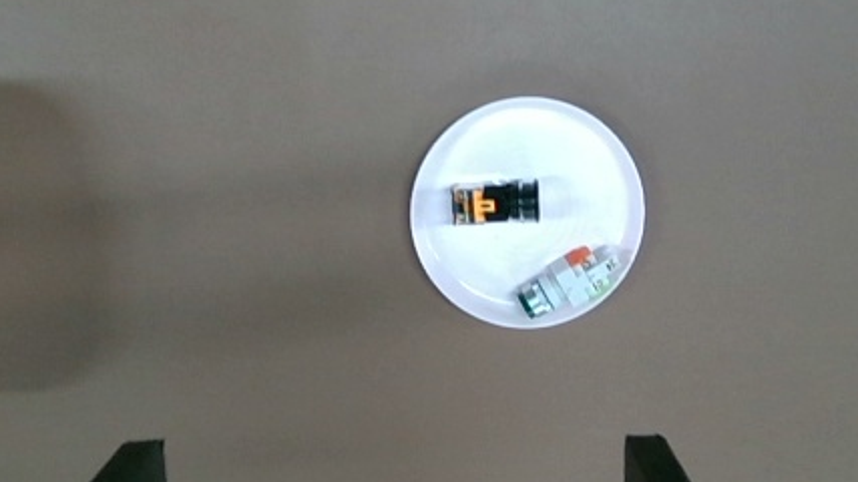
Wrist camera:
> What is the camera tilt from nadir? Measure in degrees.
12
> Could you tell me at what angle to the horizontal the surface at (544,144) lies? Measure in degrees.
3
